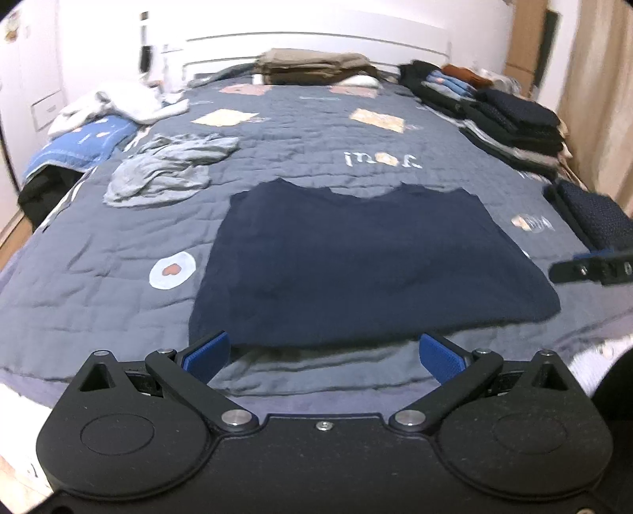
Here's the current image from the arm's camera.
[request] What's the camera's distance to the point at [452, 172]?
(A) 1.49 m (B) 3.18 m (C) 6.79 m (D) 0.70 m
[reply] D
[request] How far away does the point at [76, 184] sit from the point where this was shot?
(A) 0.50 m (B) 0.27 m
[reply] A
[request] Could you estimate how far the point at [352, 219] is from the camera?
(A) 0.81 m (B) 0.45 m (C) 0.25 m (D) 1.45 m
[reply] B
